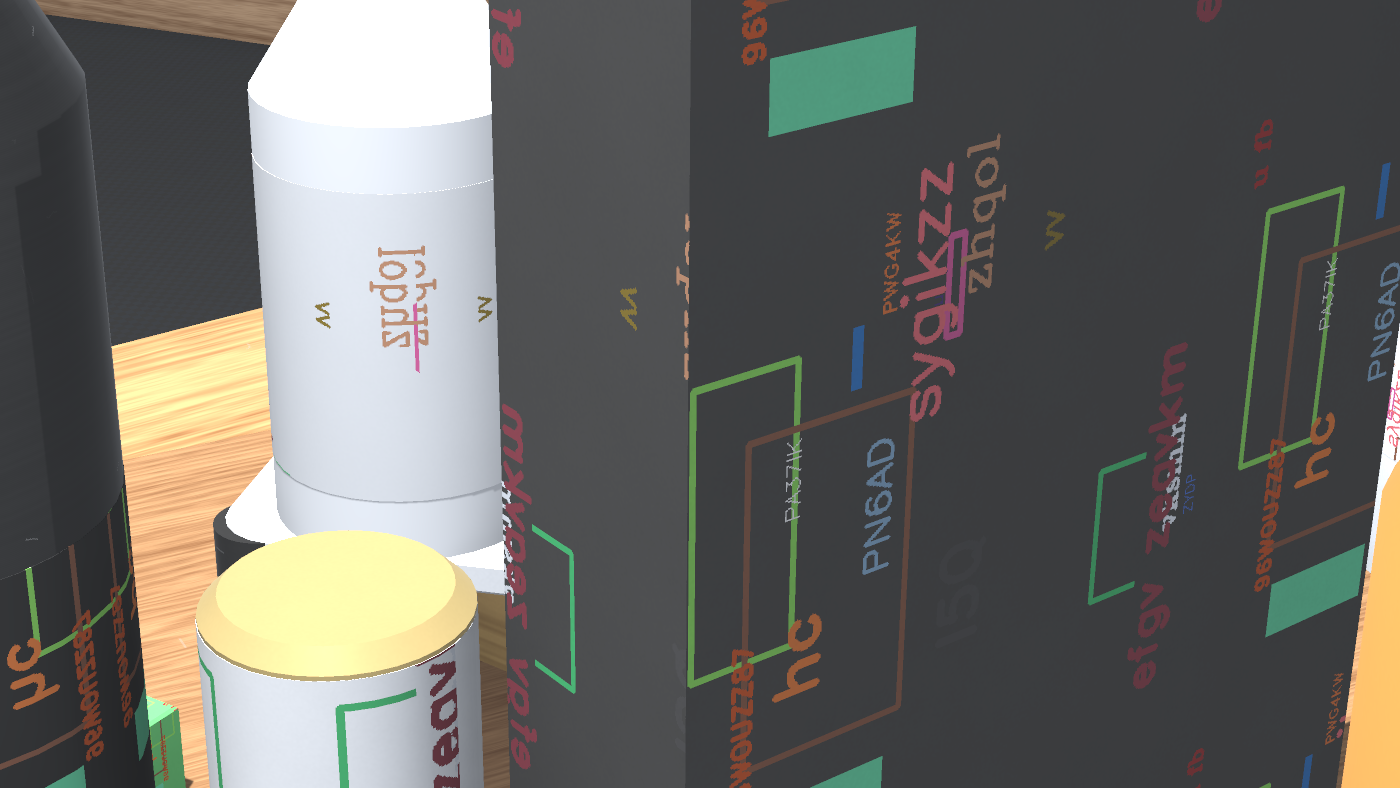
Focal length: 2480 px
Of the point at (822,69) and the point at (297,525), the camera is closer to the point at (822,69).
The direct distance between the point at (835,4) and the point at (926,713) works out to 14.3 cm.
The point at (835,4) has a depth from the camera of 38.7 cm.
